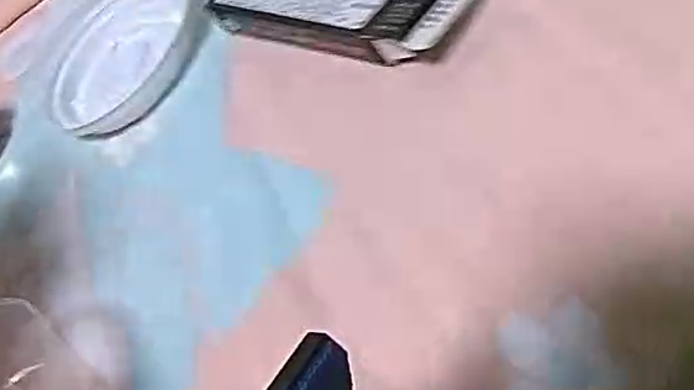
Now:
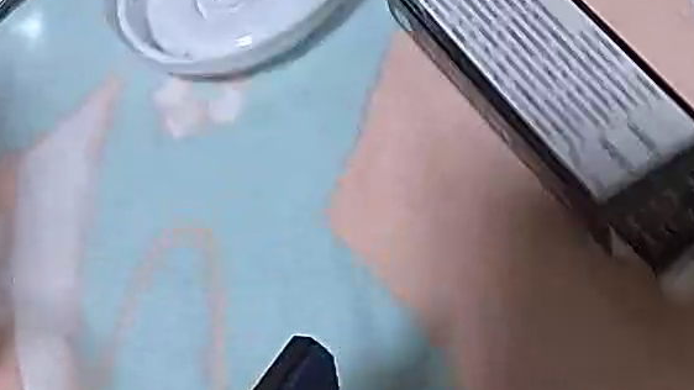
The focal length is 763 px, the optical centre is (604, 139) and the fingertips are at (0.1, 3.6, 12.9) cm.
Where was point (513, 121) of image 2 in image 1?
[307, 25]
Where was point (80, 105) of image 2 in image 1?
[60, 186]
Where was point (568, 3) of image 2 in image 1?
out of view
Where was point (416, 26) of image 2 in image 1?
[238, 18]
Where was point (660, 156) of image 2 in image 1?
out of view
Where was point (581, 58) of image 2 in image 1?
out of view
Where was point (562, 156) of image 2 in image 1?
[335, 23]
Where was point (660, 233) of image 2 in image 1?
[399, 24]
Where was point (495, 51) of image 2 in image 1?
out of view
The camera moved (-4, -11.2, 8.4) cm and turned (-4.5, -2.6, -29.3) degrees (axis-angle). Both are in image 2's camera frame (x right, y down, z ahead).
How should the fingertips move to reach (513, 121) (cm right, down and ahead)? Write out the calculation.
Same point in image 1: (307, 25)
Lens distortion: too large to triangulate
Depth ≈ 19.8 cm
Right of the camera = (x - centre x) * depth / focal length = (513 - 604) * 19.8 / 763 = -2.4 cm
Down from the camera = (y - centre y) * depth / focal length = (121 - 139) * 19.8 / 763 = -0.5 cm
Offset = (right, down, depth) - fingertips = (-2.4, -0.5, 19.8) - (0.1, 3.6, 12.9) = (-2.5, -4.1, 6.9) cm
Between the fingers? no
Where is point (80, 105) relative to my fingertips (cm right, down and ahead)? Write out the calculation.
Same point in image 1: (60, 186)
Lens distortion: too large to triangulate
Depth ≈ 20.9 cm
Right of the camera ≈ -17.4 cm
Down from the camera ≈ -1.1 cm
Offset = (right, down, depth) - fingertips = (-17.4, -1.1, 20.9) - (0.1, 3.6, 12.9) = (-17.5, -4.7, 8.0) cm
Between the fingers? no
